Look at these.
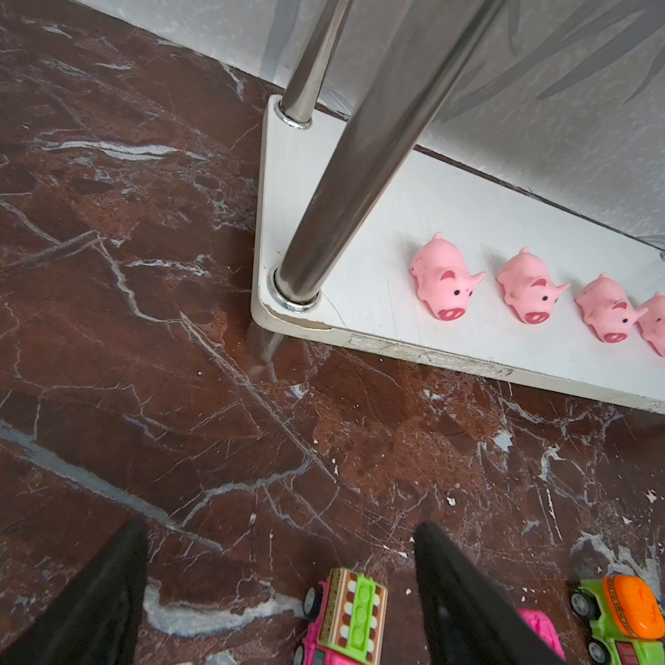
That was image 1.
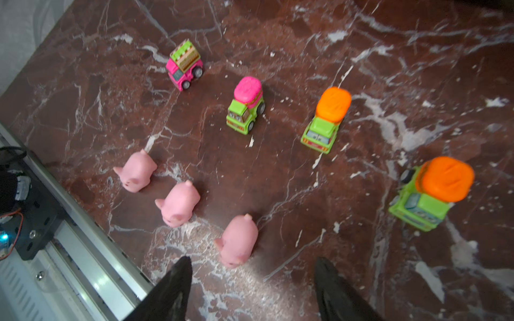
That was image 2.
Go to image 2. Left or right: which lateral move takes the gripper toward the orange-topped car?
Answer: right
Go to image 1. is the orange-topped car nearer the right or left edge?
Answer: right
